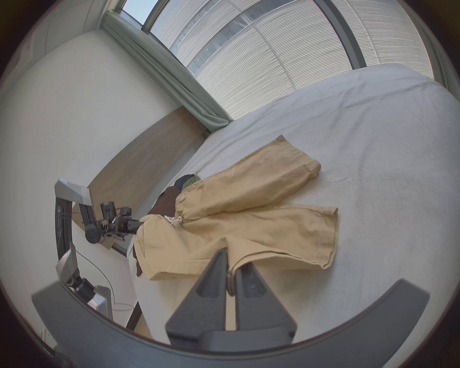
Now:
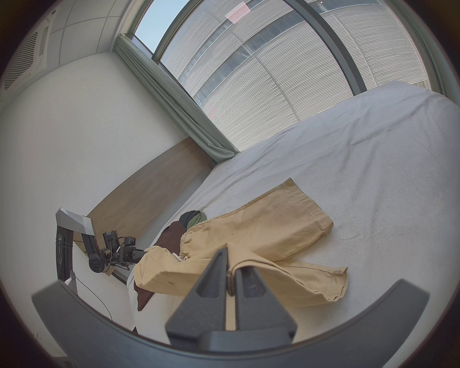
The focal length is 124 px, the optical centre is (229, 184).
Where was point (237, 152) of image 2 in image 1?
[231, 121]
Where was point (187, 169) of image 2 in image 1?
[181, 139]
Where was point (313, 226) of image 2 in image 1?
[301, 168]
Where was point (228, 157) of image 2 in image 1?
[222, 125]
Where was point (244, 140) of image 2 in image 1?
[239, 109]
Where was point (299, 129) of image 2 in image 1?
[294, 96]
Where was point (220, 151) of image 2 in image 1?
[214, 119]
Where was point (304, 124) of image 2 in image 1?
[300, 92]
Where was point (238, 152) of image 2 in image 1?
[232, 120]
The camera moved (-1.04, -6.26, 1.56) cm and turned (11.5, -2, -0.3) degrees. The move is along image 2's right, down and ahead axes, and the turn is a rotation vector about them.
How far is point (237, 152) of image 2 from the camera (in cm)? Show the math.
In image 1: (231, 121)
Lens distortion: small
Corrected for the turn = (231, 121) rotated by (-11.5, 2, 0.3) degrees = (235, 150)
Parallax in x = 235 − 237 = -2 px, too small to triangulate
Depth ≈ 132.3 cm
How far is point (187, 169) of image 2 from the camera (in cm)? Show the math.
In image 1: (181, 139)
Lens distortion: small
Corrected for the turn = (181, 139) rotated by (-11.5, 2, 0.3) degrees = (188, 166)
Parallax in y = 166 − 169 = -3 px, too small to triangulate
Depth ≈ 122.9 cm
